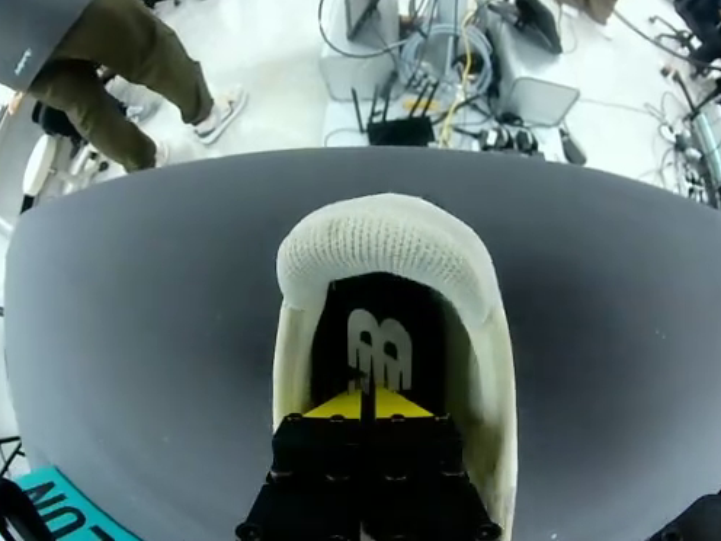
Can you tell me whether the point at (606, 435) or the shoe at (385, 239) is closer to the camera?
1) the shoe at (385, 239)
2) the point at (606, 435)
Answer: 1
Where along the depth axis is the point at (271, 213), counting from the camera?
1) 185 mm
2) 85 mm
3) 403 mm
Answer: 1
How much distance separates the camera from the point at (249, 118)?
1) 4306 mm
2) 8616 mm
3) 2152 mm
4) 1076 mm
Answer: 4
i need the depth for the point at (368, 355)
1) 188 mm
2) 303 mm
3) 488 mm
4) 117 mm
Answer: 4
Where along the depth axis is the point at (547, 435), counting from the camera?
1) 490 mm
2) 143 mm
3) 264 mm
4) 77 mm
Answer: 2
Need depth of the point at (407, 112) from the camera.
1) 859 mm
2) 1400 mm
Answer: 1
